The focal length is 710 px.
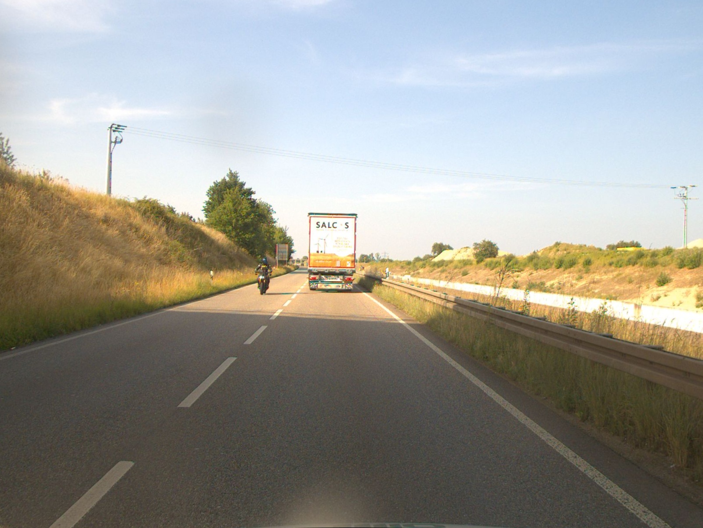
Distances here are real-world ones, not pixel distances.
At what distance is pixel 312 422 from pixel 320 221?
30.3m

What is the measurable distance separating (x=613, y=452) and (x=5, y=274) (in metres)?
19.6

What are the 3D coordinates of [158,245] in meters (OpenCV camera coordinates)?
(-12.78, -1.18, 46.92)

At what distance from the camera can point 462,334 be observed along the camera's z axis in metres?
13.8

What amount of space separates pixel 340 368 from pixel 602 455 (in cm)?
525

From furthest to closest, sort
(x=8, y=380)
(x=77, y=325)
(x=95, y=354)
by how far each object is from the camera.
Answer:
(x=77, y=325), (x=95, y=354), (x=8, y=380)

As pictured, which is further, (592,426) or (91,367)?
(91,367)

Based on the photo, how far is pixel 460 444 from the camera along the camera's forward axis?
617 cm

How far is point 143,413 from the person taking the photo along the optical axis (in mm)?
7293

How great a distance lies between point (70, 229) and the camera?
32780 mm

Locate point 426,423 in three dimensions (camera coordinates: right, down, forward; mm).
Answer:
(741, 1500, 7015)

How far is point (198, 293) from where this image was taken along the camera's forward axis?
1203 inches

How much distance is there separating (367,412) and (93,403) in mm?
3016

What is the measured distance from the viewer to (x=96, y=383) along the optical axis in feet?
29.9

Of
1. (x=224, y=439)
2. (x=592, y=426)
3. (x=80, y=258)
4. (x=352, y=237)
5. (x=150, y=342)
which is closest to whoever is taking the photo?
(x=224, y=439)

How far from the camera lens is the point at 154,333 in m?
15.5

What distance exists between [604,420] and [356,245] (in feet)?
98.6

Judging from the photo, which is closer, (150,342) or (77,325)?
(150,342)

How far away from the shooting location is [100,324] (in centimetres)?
1741

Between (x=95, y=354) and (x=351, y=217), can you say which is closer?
(x=95, y=354)

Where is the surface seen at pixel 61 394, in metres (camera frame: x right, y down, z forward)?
(-3.36, 1.44, 8.24)

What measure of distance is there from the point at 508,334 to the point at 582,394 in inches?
190

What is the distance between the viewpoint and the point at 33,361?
11057 mm
